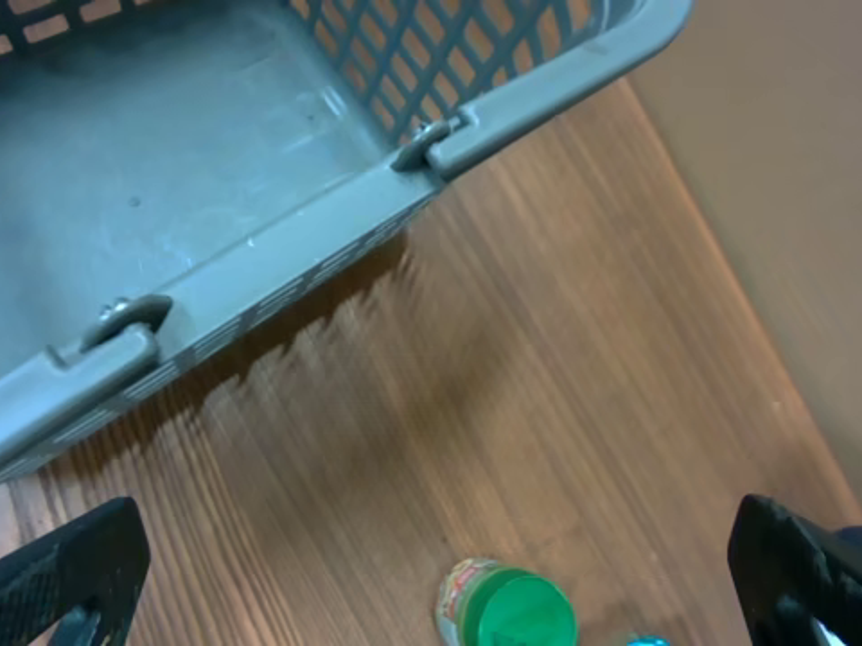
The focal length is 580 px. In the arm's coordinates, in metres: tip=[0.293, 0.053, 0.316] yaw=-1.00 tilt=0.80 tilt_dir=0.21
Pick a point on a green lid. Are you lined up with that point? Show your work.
Green lid: at (530, 618)
Where the gripper would land if lowered vertically: (273, 497)
Gap right in the picture ≈ 0.148 m
Gap up in the picture ≈ -0.068 m
Picture right, in the arm's axes = (cos(yaw), sin(yaw)) = (cos(-1.00), sin(-1.00)) = (0.540, -0.841)
Picture up, in the arm's axes = (-sin(yaw), cos(yaw)) = (0.841, 0.540)
Move = gap right × picture right + gap up × picture up = 0.148 × (0.540, -0.841) + (-0.068) × (0.841, 0.540) = (0.023, -0.161) m
New position = tip + move = (0.293, 0.053) + (0.023, -0.161) = (0.316, -0.108) m
Length of the move = √(0.023² + (-0.161)²) = 0.163 m
Lined up (within 0.02 m)? 0.163 ≥ 0.02, so no
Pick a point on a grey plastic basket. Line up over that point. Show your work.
Grey plastic basket: at (171, 160)
Where the gripper would land if lowered vertically: (273, 497)
Gap right in the picture ≈ -0.090 m
Gap up in the picture ≈ 0.221 m
Picture right, in the arm's axes = (cos(yaw), sin(yaw)) = (cos(-1.00), sin(-1.00)) = (0.540, -0.841)
Picture up, in the arm's axes = (-sin(yaw), cos(yaw)) = (0.841, 0.540)
Move = gap right × picture right + gap up × picture up = -0.090 × (0.540, -0.841) + 0.221 × (0.841, 0.540) = (0.137, 0.195) m
New position = tip + move = (0.293, 0.053) + (0.137, 0.195) = (0.430, 0.248) m
Length of the move = √(0.137² + 0.195²) = 0.238 m
Lined up already (within 0.02 m)? 0.238 ≥ 0.02, so no
